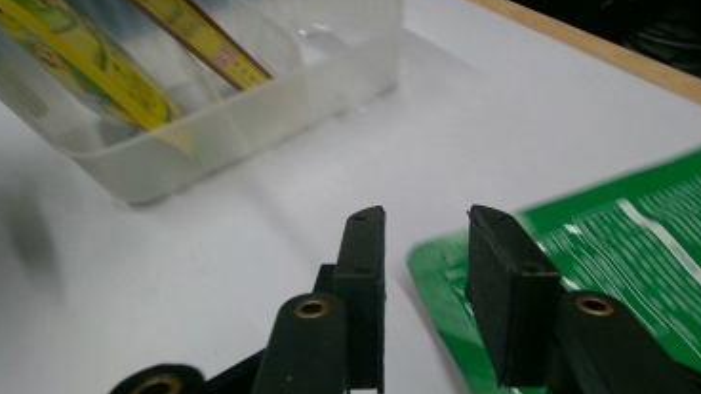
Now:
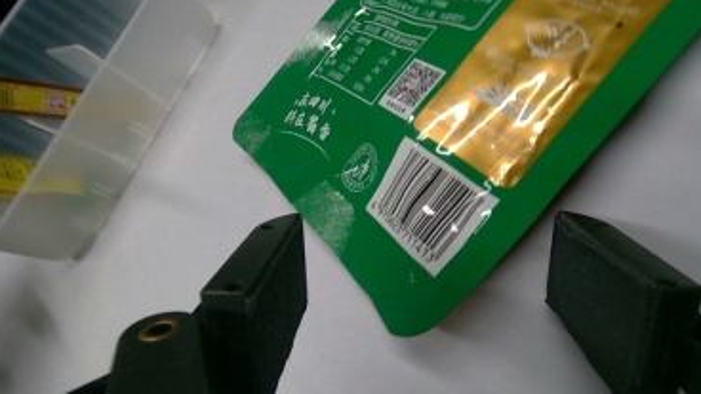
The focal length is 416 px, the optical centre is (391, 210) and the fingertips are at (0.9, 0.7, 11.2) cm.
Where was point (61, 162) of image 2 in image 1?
[200, 125]
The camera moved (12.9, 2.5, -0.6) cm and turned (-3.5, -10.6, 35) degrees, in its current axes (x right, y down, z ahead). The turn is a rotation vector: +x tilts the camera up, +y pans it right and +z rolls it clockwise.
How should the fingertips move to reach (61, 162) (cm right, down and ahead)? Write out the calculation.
Same point in image 1: (200, 125)
Lens distortion: small
With the camera's turn undone = (200, 125) rotated by (3.5, 10.6, -35) degrees = (262, 202)
Shift in x = 262 - 61 = 201 px
Pixels from centre = 262 - 391 = -129 px
Depth = (focal length · move right - pixels from centre · move ahead) / shift = (416 · 12.9 - (-129) · (-0.6)) / 201 = (5366.4 - 77.4) / 201 = 5289 / 201 = 26.3 cm
Right of the camera ≈ -21.1 cm
Down from the camera ≈ -3.1 cm
Offset = (right, down, depth) - fingertips = (-21.1, -3.1, 26.3) - (0.9, 0.7, 11.2) = (-22.0, -3.8, 15.1) cm
Between the fingers? no
